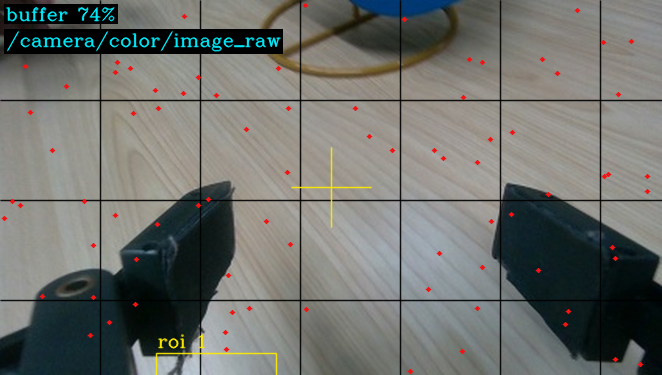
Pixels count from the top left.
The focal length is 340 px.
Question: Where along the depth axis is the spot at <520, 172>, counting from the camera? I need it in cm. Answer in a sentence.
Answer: The camera is 16.5 cm from the spot at <520, 172>.

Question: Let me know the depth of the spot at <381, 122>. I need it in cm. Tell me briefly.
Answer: 19.9 cm.

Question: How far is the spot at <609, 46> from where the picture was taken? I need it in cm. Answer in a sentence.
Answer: It's roughly 22.5 cm from the lens.

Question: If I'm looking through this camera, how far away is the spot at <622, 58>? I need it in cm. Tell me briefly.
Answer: 21.4 cm or so.

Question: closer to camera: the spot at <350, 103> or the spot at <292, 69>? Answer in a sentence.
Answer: The spot at <350, 103> is closer.

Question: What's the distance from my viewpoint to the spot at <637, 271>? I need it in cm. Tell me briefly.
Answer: Maybe 6.0 cm.

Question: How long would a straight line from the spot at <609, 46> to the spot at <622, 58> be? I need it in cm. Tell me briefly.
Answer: ~1.6 cm

